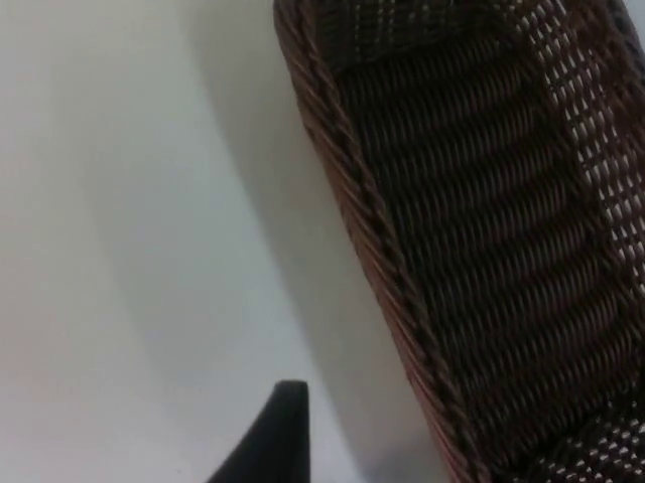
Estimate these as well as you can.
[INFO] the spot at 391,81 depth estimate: 13.4in
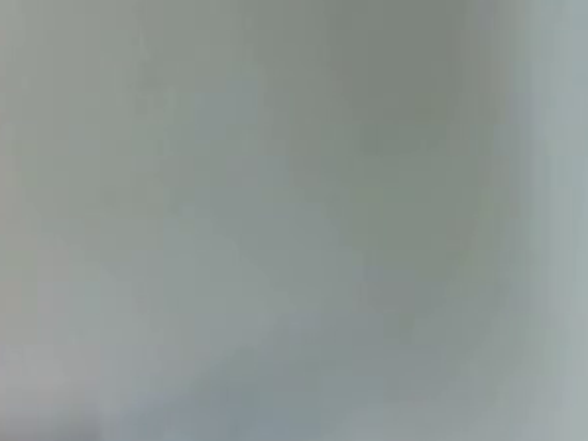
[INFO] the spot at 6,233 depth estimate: 10.4in
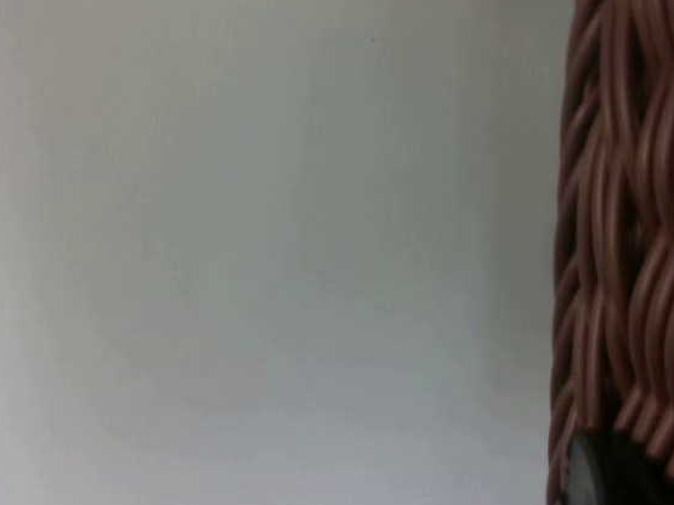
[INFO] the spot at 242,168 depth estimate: 10.5in
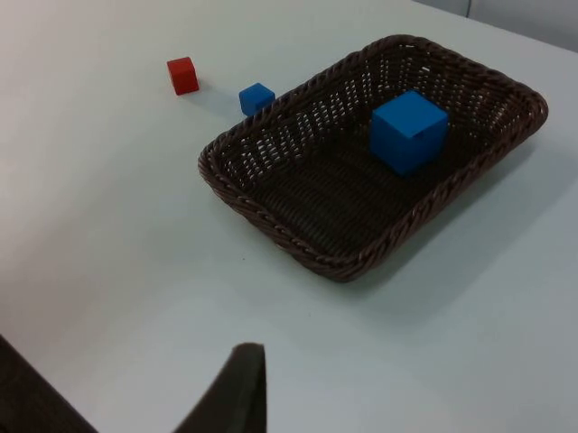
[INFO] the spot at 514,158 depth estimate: 22.1in
